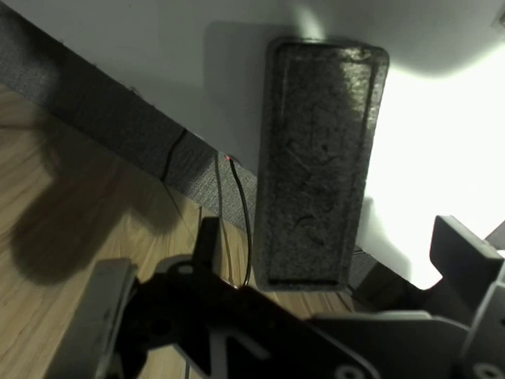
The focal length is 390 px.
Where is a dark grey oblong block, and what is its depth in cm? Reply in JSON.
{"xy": [325, 75], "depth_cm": 16.0}
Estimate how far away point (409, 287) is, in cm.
132.4
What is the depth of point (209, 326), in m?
0.096
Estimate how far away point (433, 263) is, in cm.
15.7
